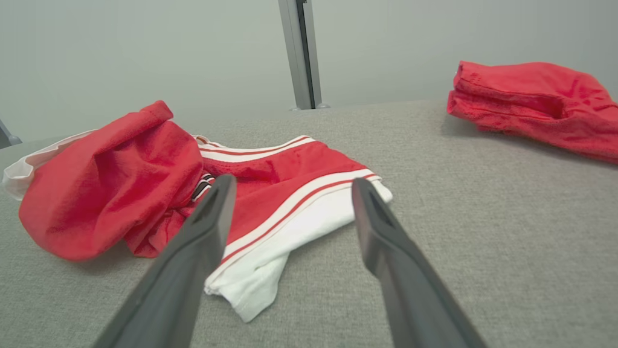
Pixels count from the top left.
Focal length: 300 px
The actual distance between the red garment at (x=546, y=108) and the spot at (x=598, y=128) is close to 4.0 cm.
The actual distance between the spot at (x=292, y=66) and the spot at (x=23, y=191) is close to 55.2 cm.
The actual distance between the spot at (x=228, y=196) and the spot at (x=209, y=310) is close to 12.2 cm.
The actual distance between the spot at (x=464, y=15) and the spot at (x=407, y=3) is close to 11.3 cm.
